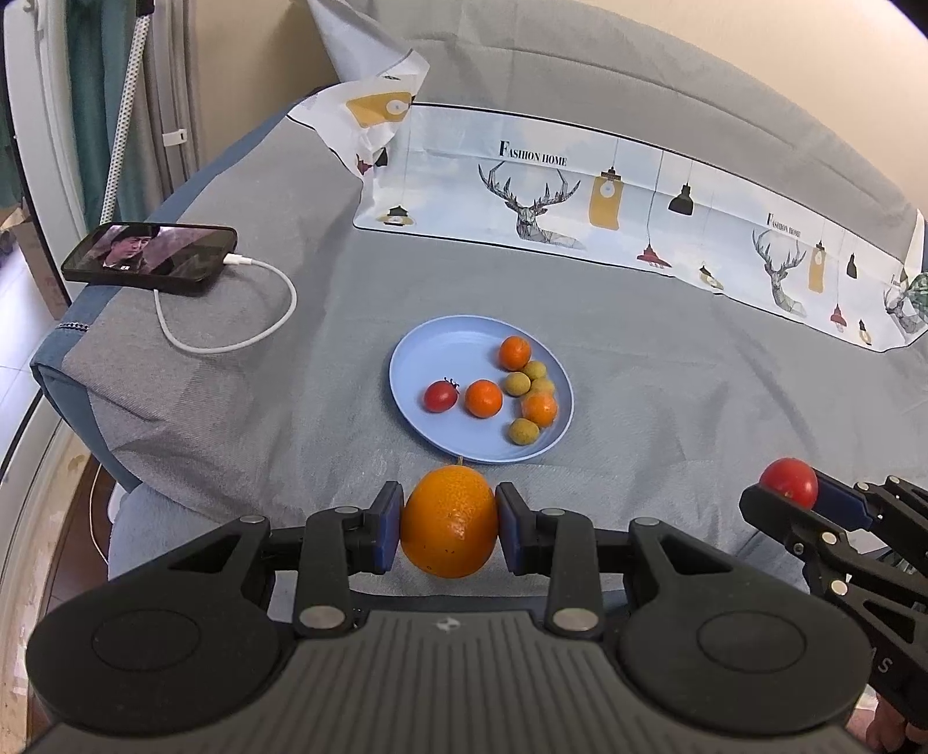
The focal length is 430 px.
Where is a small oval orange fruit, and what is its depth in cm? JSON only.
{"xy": [539, 406], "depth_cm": 42.4}
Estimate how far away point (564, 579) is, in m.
0.07
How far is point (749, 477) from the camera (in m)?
0.44
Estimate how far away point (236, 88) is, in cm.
72.4
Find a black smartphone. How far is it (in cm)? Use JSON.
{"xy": [137, 255], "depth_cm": 26.4}
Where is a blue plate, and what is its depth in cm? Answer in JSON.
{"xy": [459, 347], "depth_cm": 48.9}
